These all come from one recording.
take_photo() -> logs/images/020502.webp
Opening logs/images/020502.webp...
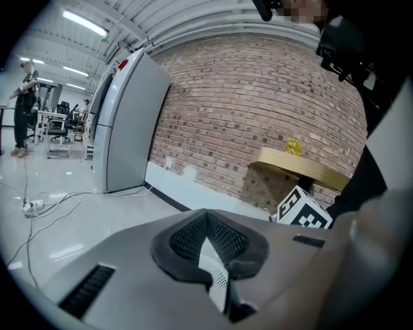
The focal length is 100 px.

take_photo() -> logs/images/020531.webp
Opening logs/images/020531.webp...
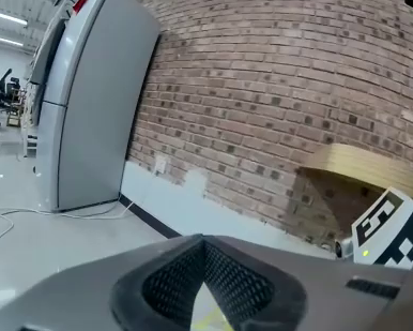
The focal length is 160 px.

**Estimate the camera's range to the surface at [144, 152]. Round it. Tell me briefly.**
116 cm or so.

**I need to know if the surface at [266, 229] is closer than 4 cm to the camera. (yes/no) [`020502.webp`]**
No

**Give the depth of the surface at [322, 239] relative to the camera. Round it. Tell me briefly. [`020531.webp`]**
Looks like 66 cm.

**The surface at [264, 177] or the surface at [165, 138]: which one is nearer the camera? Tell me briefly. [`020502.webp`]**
The surface at [264, 177].

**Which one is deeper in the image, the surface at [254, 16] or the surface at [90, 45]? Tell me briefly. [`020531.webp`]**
The surface at [254, 16] is the more distant one.

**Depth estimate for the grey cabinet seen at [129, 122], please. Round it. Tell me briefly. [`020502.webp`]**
Maybe 78 cm.

